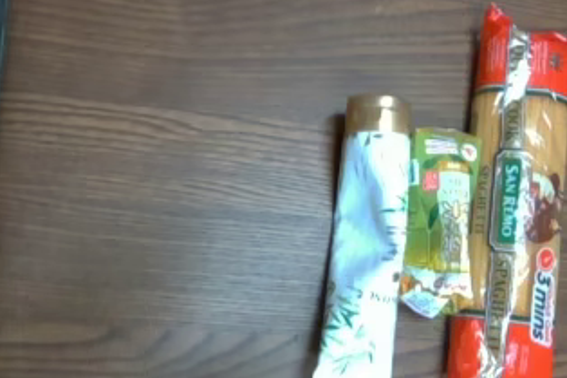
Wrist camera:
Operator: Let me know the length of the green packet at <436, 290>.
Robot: The real-world length of the green packet at <436, 290> comes to approximately 140 mm.
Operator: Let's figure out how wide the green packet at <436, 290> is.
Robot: For the green packet at <436, 290>, the width is 43 mm.
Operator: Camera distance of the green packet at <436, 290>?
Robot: From the lens, the green packet at <436, 290> is about 428 mm away.
